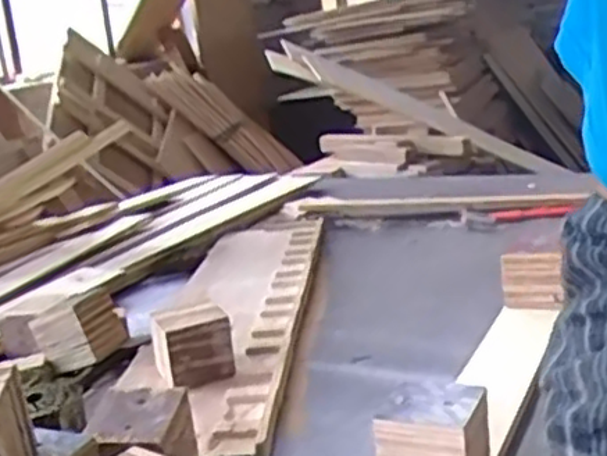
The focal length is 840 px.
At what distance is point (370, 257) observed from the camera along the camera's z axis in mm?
1602

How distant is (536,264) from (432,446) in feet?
1.630

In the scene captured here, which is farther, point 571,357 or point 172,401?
point 172,401

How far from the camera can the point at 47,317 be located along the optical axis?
1.143m

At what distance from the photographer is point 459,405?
0.693 meters

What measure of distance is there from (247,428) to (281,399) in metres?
0.099

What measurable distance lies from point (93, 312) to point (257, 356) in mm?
237

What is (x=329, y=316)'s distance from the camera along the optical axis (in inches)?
50.60

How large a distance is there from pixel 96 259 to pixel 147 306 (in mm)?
213

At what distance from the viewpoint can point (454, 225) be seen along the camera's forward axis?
1735 mm

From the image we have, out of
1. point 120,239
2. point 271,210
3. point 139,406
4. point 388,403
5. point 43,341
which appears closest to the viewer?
point 139,406

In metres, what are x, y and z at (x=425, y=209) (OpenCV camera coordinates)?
(0.268, -0.041, 1.837)

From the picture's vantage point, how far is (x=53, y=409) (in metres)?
0.938

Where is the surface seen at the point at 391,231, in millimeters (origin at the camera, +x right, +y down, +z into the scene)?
(184, 7, 1760)

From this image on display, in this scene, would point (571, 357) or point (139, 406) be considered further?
point (139, 406)

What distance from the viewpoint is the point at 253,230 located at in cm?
190.3

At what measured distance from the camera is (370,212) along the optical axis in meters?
1.913

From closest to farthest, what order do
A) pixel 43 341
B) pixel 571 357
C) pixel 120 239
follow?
pixel 571 357, pixel 43 341, pixel 120 239

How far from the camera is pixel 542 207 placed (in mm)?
1748

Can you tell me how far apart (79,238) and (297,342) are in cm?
76.3

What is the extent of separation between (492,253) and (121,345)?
756mm

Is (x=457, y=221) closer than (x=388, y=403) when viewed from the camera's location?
No

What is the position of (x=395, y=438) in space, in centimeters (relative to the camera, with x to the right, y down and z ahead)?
(7.6, 17.5, 69.8)
